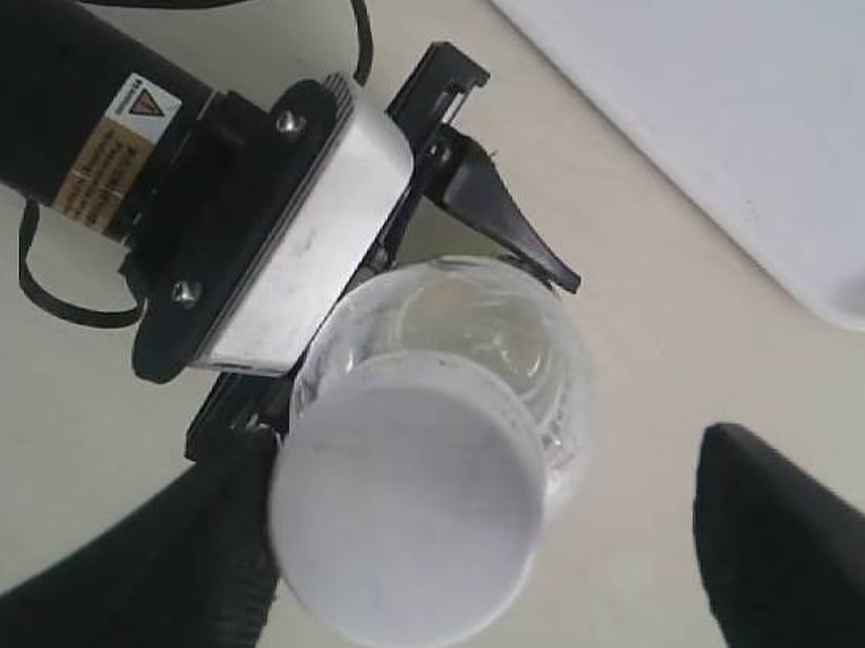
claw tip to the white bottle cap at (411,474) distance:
0.020 meters
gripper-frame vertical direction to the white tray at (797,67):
up
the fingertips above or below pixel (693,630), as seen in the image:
above
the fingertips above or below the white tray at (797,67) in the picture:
below
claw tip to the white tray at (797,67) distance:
0.267 meters
